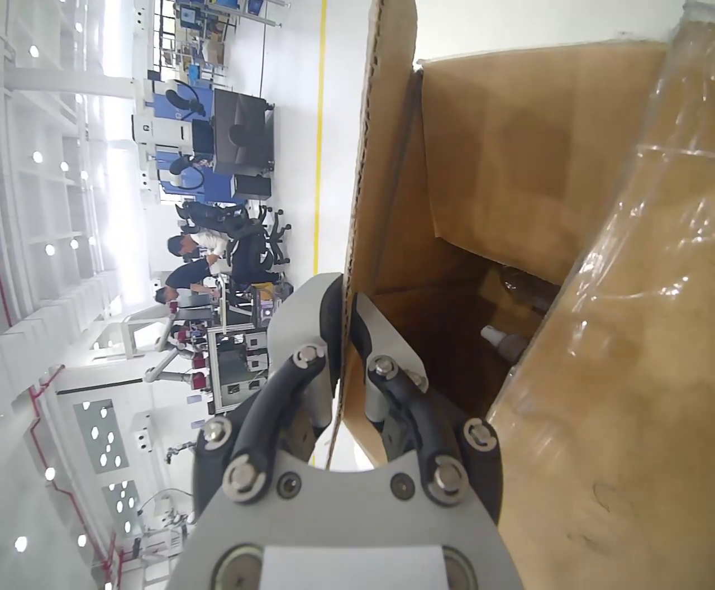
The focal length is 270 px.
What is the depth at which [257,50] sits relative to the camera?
11.679ft

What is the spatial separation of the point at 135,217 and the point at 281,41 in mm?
5217

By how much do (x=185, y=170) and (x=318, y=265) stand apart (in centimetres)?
250.2

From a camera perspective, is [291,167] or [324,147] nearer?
[324,147]

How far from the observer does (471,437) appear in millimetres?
73

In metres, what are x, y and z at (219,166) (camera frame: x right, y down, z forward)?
(-1.572, -1.596, 3.162)

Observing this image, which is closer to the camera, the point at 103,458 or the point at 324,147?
the point at 324,147

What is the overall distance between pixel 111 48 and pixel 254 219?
5964 mm

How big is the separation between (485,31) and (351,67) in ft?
4.191

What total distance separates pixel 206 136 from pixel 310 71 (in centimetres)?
171.3

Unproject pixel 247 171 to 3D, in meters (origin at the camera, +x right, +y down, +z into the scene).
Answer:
(-1.266, -1.585, 3.286)

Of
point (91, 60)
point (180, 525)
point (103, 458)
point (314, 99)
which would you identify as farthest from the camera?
point (103, 458)

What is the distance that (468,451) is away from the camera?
69mm

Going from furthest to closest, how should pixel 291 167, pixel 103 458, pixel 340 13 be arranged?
pixel 103 458 → pixel 291 167 → pixel 340 13

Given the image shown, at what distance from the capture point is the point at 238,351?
3673 millimetres

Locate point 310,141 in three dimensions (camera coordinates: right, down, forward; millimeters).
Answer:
(-330, -1342, 2248)

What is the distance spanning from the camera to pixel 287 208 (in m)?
2.876

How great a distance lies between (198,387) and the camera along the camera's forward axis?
3.351 m

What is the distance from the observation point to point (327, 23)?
5.999 ft

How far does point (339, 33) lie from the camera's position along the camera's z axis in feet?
5.555

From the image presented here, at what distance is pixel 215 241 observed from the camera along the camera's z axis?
8.921 ft

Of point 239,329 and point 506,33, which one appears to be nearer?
point 506,33

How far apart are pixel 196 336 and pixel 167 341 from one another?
700mm
